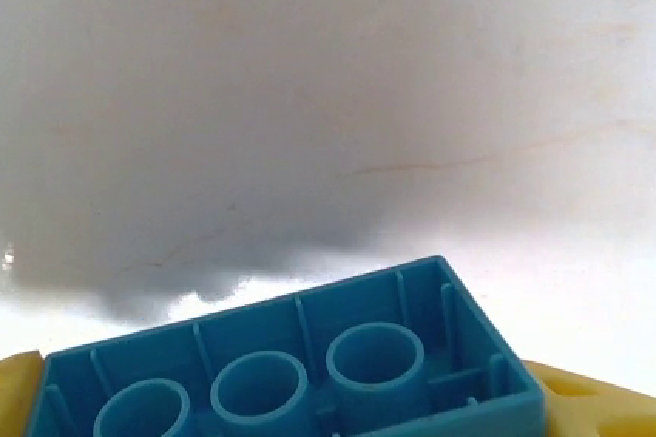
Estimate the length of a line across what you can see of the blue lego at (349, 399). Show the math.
Physical size: about 6.8 cm
Endpoints: (36, 399), (542, 399)
Size in the image = 542 - 36 = 506 px
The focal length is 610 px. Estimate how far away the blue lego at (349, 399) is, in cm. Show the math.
Distance = focal length * physical size / size in the image = 610 * 6.8 / 506 = 8.2 cm
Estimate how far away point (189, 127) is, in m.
0.103
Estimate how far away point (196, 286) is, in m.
0.114
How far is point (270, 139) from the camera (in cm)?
10.6
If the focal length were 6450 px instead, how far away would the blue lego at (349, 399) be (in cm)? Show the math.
Distance = focal length * physical size / size in the image = 6450 * 6.8 / 506 = 86.7 cm
